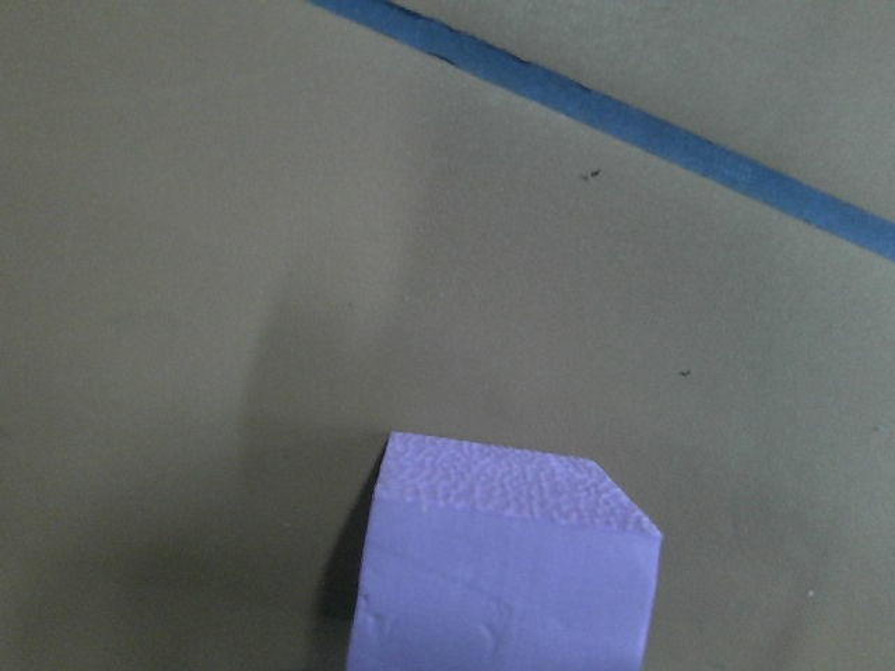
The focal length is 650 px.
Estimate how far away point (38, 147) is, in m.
0.184
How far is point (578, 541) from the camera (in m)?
0.132
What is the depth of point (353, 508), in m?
0.193
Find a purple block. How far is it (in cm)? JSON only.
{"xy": [511, 559], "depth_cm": 13.2}
